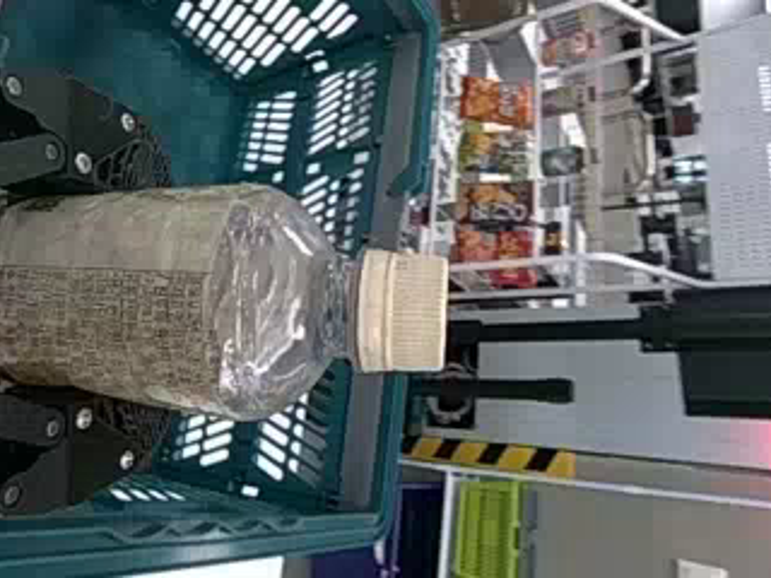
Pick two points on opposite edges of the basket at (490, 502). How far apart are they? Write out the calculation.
Physical size ≈ 19.2 cm
Edge pixels: (459, 527), (519, 531)
Size in the image = √((519 - 459)² + (531 - 527)²) = 60 px
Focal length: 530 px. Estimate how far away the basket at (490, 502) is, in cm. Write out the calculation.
Depth = focal length · physical size / size in the image = 530 · 19.2 / 60 = 169.6 cm
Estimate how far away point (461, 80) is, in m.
1.611
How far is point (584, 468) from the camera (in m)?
1.864
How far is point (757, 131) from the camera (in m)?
1.243
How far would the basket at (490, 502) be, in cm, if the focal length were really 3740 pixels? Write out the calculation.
Depth = focal length · physical size / size in the image = 3740 · 19.2 / 60 = 1196.8 cm
